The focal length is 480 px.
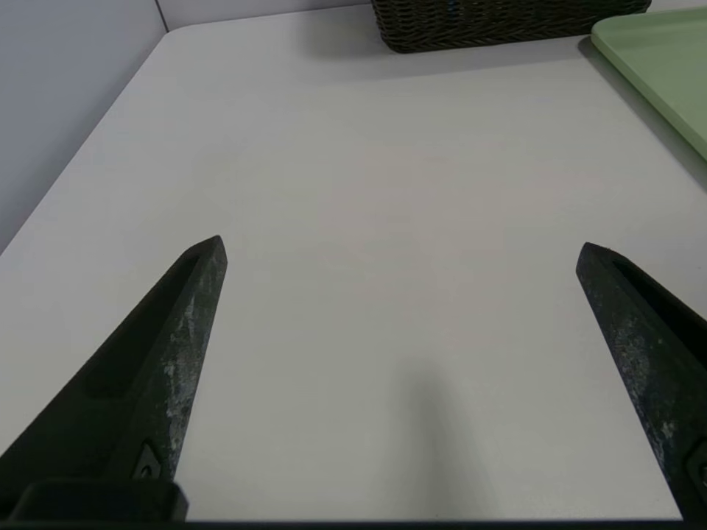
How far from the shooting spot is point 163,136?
379 mm

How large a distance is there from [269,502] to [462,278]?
132 millimetres

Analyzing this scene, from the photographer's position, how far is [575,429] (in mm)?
174

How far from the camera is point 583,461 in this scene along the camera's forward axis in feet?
0.542

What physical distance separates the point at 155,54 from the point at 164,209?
0.979 feet

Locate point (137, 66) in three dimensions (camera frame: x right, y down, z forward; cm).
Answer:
(-23.0, -21.1, 50.7)

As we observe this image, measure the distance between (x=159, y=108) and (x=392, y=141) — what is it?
0.220 metres

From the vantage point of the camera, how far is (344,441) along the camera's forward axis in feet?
0.598

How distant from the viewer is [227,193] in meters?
0.312

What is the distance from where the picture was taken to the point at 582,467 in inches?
6.46

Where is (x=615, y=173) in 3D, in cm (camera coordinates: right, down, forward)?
(15.6, -5.5, 27.8)

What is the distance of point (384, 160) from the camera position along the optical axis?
317 mm

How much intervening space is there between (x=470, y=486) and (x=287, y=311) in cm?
11.4

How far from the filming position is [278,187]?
309 mm

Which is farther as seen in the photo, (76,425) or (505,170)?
(505,170)

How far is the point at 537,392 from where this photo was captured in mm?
186

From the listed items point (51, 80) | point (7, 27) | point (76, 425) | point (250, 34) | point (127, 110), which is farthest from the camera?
point (250, 34)

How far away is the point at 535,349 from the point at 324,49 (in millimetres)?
379

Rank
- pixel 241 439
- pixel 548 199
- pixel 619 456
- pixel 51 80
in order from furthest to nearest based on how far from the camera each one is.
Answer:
1. pixel 51 80
2. pixel 548 199
3. pixel 241 439
4. pixel 619 456

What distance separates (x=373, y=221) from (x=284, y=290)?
67 mm

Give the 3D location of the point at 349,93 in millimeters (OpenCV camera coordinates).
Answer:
(-3, -143, 395)

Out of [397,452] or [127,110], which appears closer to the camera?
[397,452]
